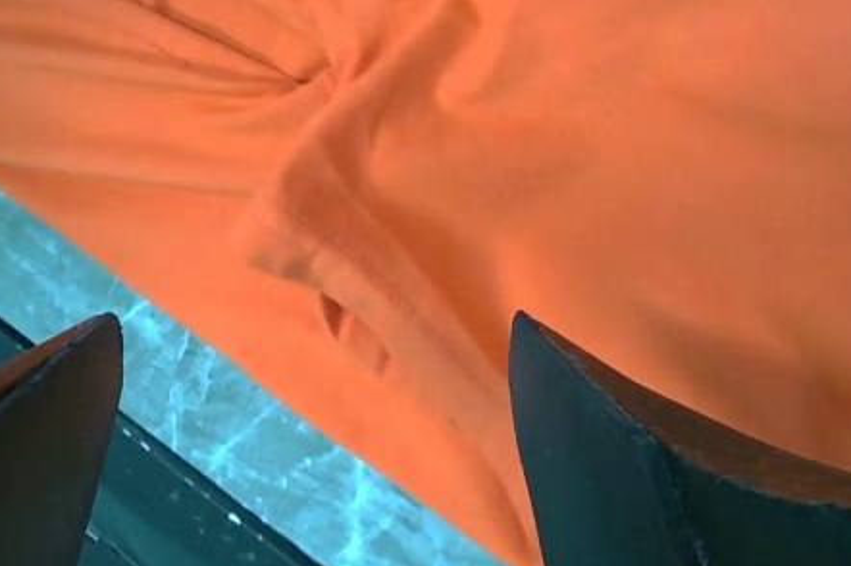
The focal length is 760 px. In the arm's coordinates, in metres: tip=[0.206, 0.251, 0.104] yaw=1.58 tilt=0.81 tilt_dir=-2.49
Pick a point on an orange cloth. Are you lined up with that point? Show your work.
Orange cloth: at (376, 66)
Going straight down, the gripper lands at: (461, 253)
Error right in the image ≈ -0.025 m
Error up in the image ≈ 0.049 m
Image right, in the arm's axes = (cos(yaw), sin(yaw)) = (cos(1.58), sin(1.58)) = (-0.009, 1.000)
Image up, in the arm's axes = (-sin(yaw), cos(yaw)) = (-1.000, -0.009)
Move = error right × image right + error up × image up = -0.025 × (-0.009, 1.000) + 0.049 × (-1.000, -0.009) = (-0.049, -0.025) m
Target = tip + move = (0.206, 0.251) + (-0.049, -0.025) = (0.157, 0.226) m
Length of the move = √((-0.049)² + (-0.025)²) = 0.055 m
Lined up (within 0.02 m)? 0.055 ≥ 0.02, so no
